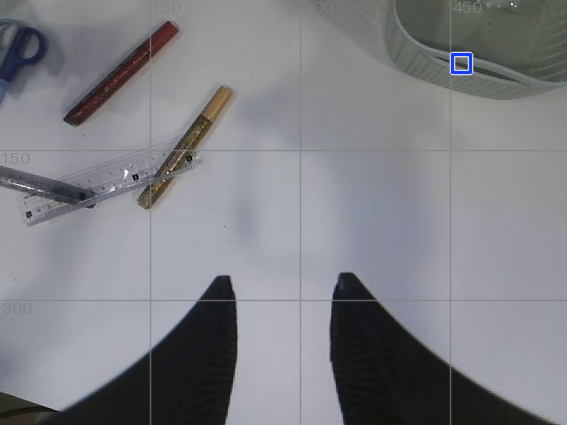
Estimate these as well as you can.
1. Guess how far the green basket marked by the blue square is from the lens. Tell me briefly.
Around 0.308 metres.
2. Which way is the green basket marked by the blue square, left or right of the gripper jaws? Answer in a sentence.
That's right.
